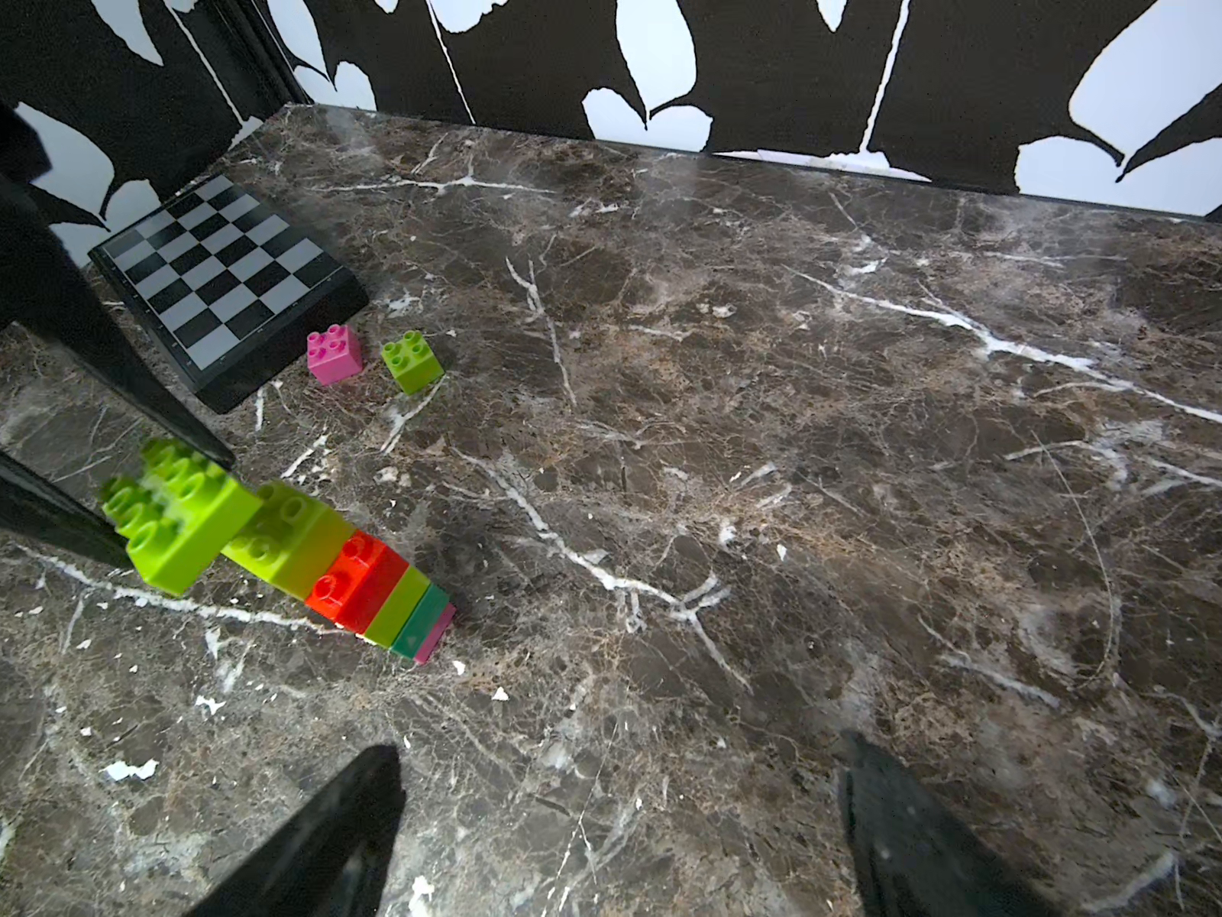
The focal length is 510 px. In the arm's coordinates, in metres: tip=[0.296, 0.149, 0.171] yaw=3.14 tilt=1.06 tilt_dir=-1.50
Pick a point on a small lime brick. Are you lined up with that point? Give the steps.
Small lime brick: at (284, 545)
Going straight down, the gripper lands at: (668, 810)
Offset right in the picture ~ -0.124 m
Offset up in the picture ~ 0.068 m
Picture right, in the arm's axes = (cos(yaw), sin(yaw)) = (cos(3.14), sin(3.14)) = (-1.000, 0.002)
Picture up, in the arm's axes = (-sin(yaw), cos(yaw)) = (-0.002, -1.000)
Move = offset right * picture right + offset up * picture up = -0.124 * (-1.000, 0.002) + 0.068 * (-0.002, -1.000) = (0.124, -0.068) m
New position = tip + move = (0.296, 0.149) + (0.124, -0.068) = (0.420, 0.081) m
Length of the move = sqrt(0.124**2 + (-0.068)**2) = 0.141 m
Lined up (within 0.02 m)? 0.141 >= 0.02, so no
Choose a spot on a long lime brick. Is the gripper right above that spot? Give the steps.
Long lime brick: at (412, 587)
Going straight down, the gripper lands at: (668, 810)
Offset right in the picture ~ -0.107 m
Offset up in the picture ~ 0.076 m
Picture right, in the arm's axes = (cos(yaw), sin(yaw)) = (cos(3.14), sin(3.14)) = (-1.000, 0.002)
Picture up, in the arm's axes = (-sin(yaw), cos(yaw)) = (-0.002, -1.000)
Move = offset right * picture right + offset up * picture up = -0.107 * (-1.000, 0.002) + 0.076 * (-0.002, -1.000) = (0.107, -0.076) m
New position = tip + move = (0.296, 0.149) + (0.107, -0.076) = (0.403, 0.073) m
Length of the move = sqrt(0.107**2 + (-0.076)**2) = 0.131 m
Lined up (within 0.02 m)? 0.131 >= 0.02, so no
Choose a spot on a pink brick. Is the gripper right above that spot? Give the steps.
Pink brick: at (335, 351)
Going straight down, the gripper lands at: (668, 810)
Offset right in the picture ~ -0.232 m
Offset up in the picture ~ 0.270 m
Picture right, in the arm's axes = (cos(yaw), sin(yaw)) = (cos(3.14), sin(3.14)) = (-1.000, 0.002)
Picture up, in the arm's axes = (-sin(yaw), cos(yaw)) = (-0.002, -1.000)
Move = offset right * picture right + offset up * picture up = -0.232 * (-1.000, 0.002) + 0.270 * (-0.002, -1.000) = (0.231, -0.270) m
New position = tip + move = (0.296, 0.149) + (0.231, -0.270) = (0.527, -0.121) m
Length of the move = sqrt(0.231**2 + (-0.270)**2) = 0.355 m
Lined up (within 0.02 m)? 0.355 >= 0.02, so no
